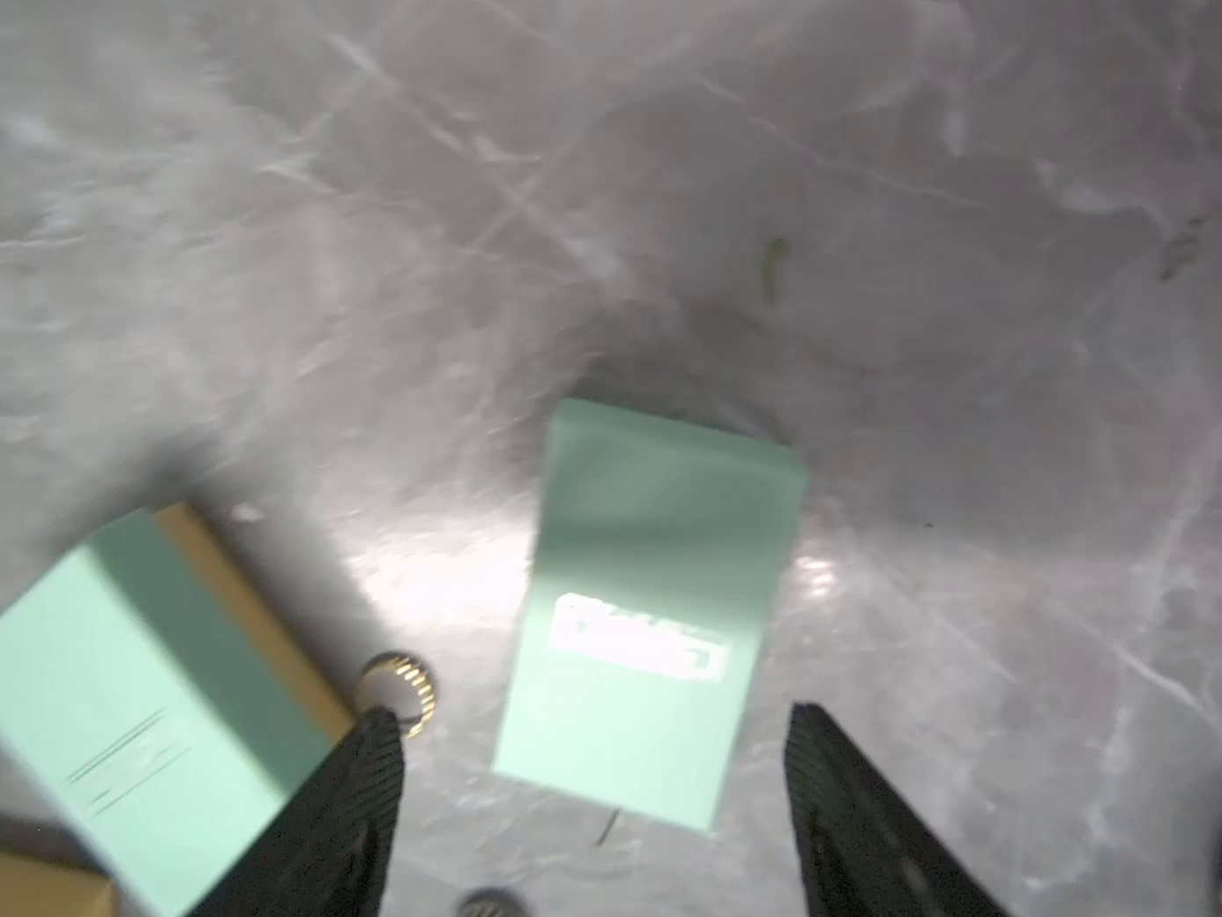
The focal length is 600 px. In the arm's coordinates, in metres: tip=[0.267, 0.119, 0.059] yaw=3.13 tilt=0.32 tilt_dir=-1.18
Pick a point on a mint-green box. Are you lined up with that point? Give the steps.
Mint-green box: pixel (651, 615)
Spot straight below the gripper: (596, 634)
Gap right in the image ≈ 0.011 m
Gap up in the image ≈ 0.005 m
Image right, in the arm's axes = (cos(yaw), sin(yaw)) = (cos(3.13), sin(3.13)) = (-1.000, 0.012)
Image up, in the arm's axes = (-sin(yaw), cos(yaw)) = (-0.012, -1.000)
Move = gap right * image right + gap up * image up = 0.011 * (-1.000, 0.012) + 0.005 * (-0.012, -1.000) = (-0.011, -0.005) m
Goal = tip + move = (0.267, 0.119) + (-0.011, -0.005) = (0.256, 0.114) m
Distance to move = sqrt((-0.011)^2 + (-0.005)^2) = 0.012 m
Lined up (within 0.02 m)? 0.012 < 0.02, so yes
